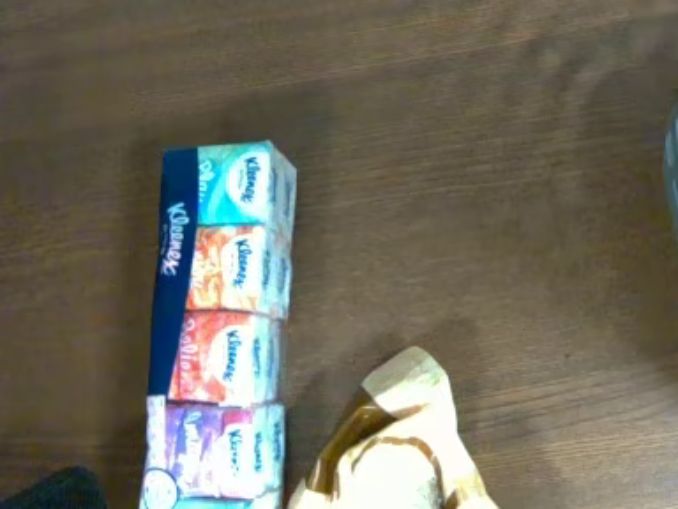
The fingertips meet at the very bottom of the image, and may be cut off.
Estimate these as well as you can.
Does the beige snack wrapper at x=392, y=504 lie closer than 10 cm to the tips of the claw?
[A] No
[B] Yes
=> A
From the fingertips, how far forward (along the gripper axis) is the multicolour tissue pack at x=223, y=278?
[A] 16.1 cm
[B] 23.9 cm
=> B
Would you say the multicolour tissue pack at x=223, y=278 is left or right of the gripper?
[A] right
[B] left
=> B
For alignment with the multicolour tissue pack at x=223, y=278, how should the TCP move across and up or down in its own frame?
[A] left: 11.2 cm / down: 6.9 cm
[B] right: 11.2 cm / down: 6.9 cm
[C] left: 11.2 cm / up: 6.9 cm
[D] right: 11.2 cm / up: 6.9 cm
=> A
